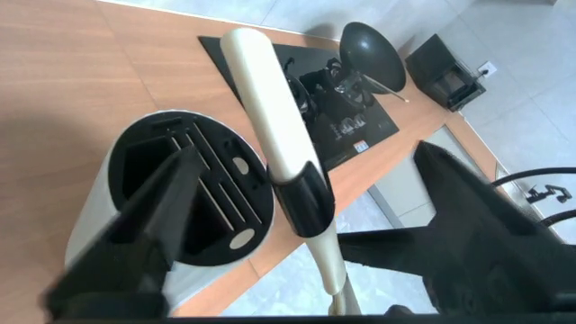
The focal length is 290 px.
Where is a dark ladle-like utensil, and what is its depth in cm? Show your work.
Location: (369, 49)
Edge pixels: (343, 32), (403, 86)
Size in the image = sqrt((403 - 343)^2 + (86 - 32)^2) = 81 px
Physical size ≈ 28.8 cm
Distance from the camera = focal length * physical size / size in the image = 290 * 28.8 / 81 = 103.1 cm
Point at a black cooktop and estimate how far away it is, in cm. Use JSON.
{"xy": [361, 135], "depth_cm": 85.8}
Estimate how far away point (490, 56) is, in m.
1.636
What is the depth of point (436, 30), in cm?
167.7
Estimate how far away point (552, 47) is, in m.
1.487
